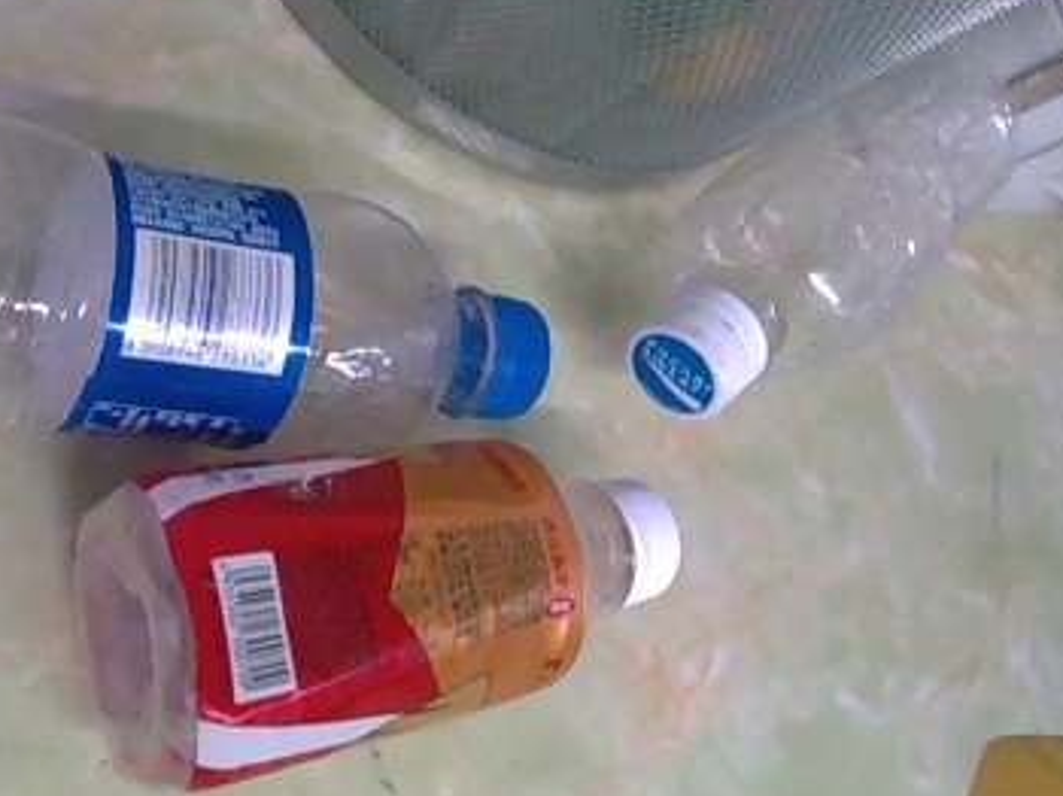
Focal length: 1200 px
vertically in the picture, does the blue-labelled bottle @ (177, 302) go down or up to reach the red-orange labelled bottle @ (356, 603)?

down

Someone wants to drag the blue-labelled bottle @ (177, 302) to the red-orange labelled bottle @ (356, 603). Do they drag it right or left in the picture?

right

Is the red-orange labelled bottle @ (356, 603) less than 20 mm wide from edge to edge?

no

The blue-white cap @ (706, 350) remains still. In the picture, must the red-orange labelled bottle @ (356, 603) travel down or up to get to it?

up

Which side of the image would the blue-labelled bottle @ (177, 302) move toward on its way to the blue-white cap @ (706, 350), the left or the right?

right

